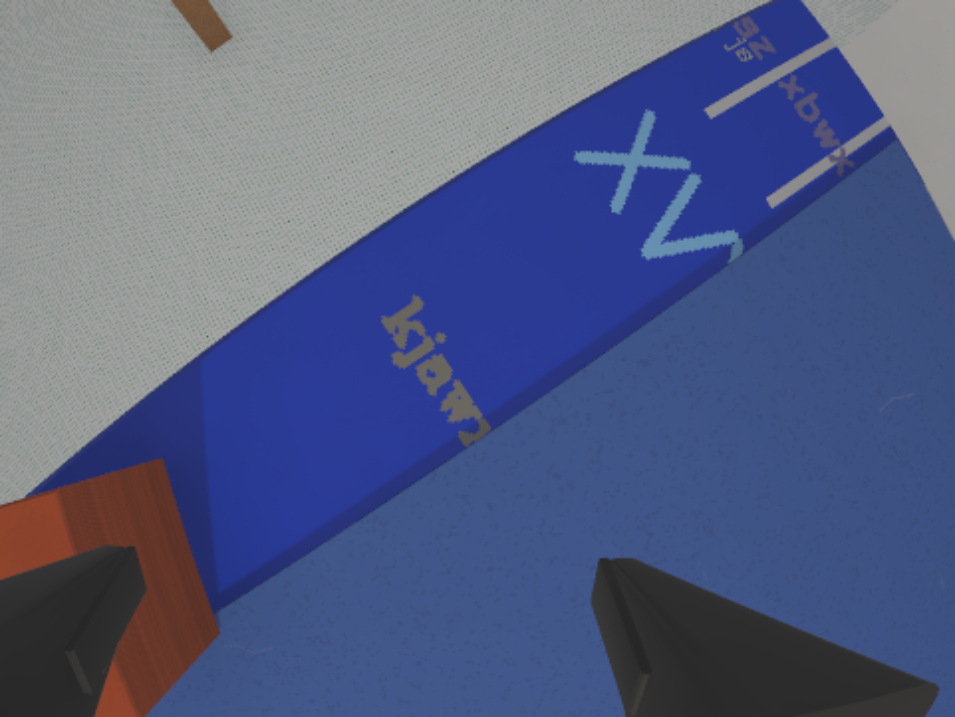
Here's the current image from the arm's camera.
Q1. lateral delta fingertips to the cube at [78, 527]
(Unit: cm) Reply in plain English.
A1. Looks like 6.1 cm to the left.

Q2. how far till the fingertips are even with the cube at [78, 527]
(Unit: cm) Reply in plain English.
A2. Approx. 1.2 cm.

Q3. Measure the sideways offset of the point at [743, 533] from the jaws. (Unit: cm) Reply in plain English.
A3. Around 9.9 cm to the right.

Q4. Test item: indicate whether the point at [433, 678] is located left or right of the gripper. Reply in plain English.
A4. Going by the photo, right.

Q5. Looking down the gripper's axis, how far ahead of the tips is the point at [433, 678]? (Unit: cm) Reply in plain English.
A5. Roughly 3.7 cm ahead of the tips.

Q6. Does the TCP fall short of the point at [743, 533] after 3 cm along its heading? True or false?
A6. true

